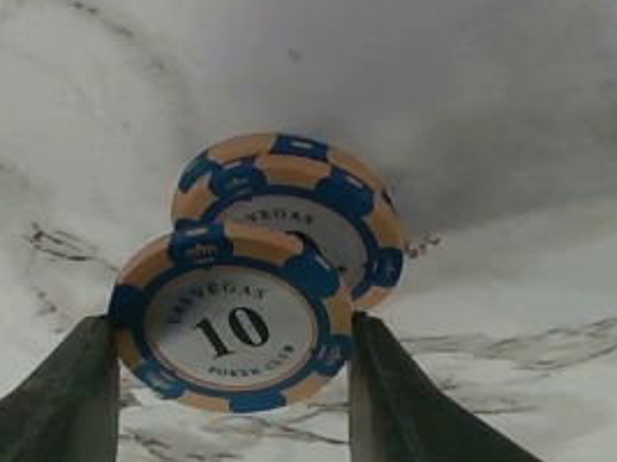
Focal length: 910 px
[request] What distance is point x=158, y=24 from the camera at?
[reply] 13.6 cm.
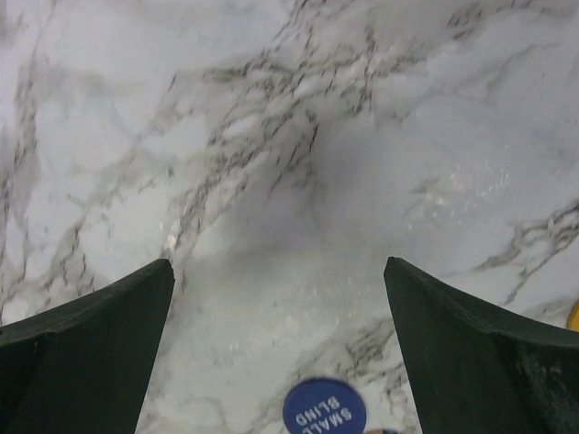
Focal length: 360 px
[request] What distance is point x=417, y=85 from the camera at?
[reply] 15.9 cm.
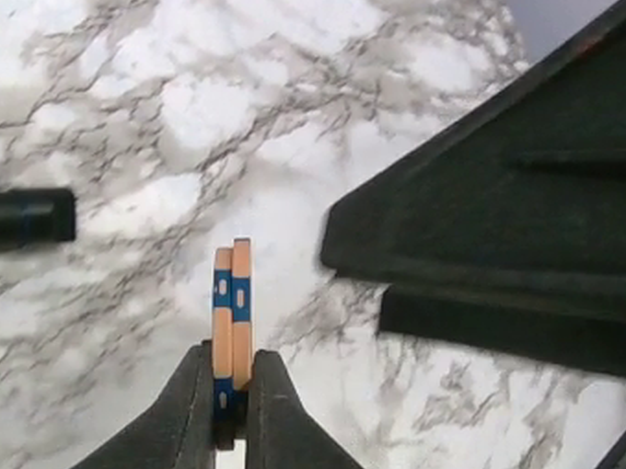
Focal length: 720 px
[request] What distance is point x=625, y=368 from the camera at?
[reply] 20.5 cm.
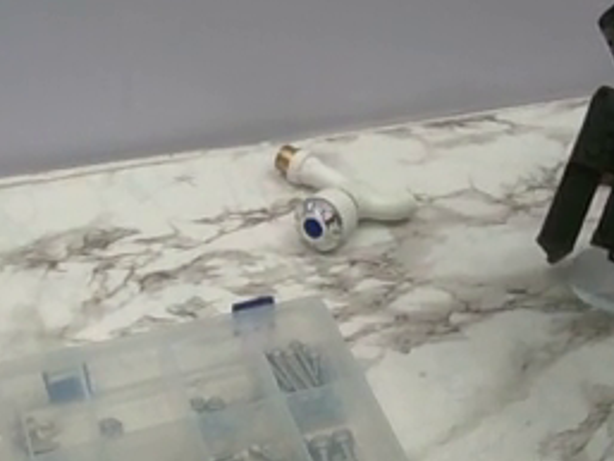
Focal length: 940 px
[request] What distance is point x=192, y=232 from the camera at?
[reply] 67.4 cm.
